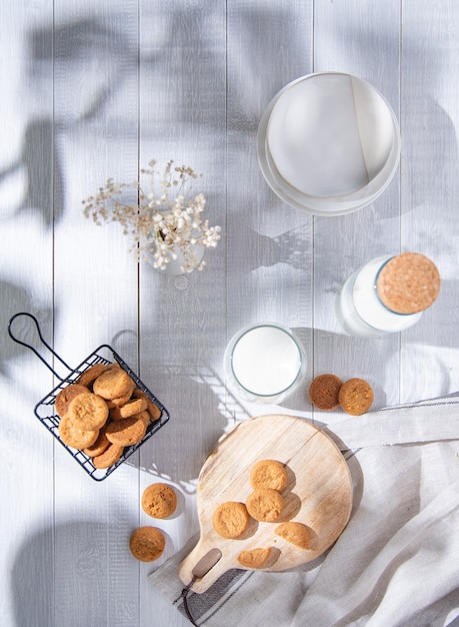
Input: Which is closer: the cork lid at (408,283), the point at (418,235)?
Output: the cork lid at (408,283)
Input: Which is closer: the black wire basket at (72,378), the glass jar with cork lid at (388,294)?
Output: the glass jar with cork lid
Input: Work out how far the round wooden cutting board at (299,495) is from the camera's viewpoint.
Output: 112.1cm
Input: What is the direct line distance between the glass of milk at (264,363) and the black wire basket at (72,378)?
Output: 24.4cm
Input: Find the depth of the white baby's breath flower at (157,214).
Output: 101.1cm
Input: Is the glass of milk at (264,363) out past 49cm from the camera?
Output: yes
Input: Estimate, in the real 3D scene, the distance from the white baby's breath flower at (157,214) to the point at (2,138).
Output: 27.3cm
